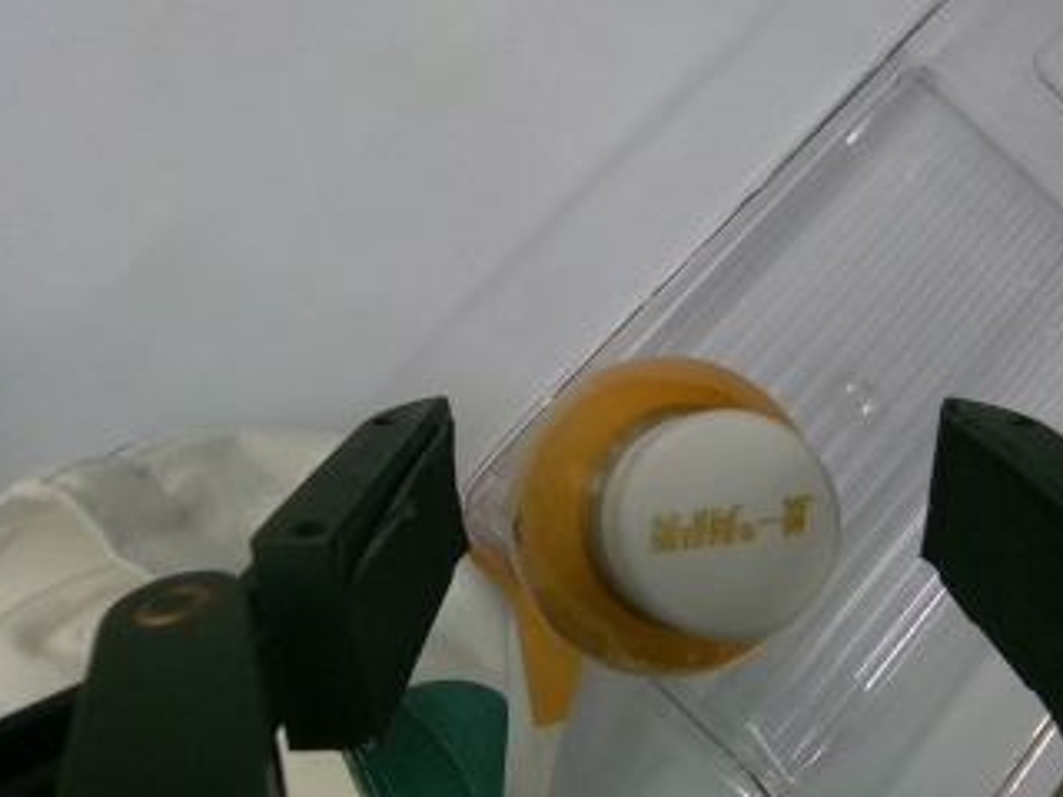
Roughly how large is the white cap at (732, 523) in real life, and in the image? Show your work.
Actual size ~ 3.0 cm
Edge pixels: (599, 523), (838, 523)
Size in the image = 838 - 599 = 239 px
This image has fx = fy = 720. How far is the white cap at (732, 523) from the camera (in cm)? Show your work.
Distance = focal length * actual size / size in the image = 720 * 3.0 / 239 = 9.0 cm
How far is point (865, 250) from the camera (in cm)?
28.1
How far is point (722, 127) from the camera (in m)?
0.281
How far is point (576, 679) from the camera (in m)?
0.243
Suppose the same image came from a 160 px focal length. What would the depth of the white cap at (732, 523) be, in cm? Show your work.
Distance = focal length * actual size / size in the image = 160 * 3.0 / 239 = 2.0 cm
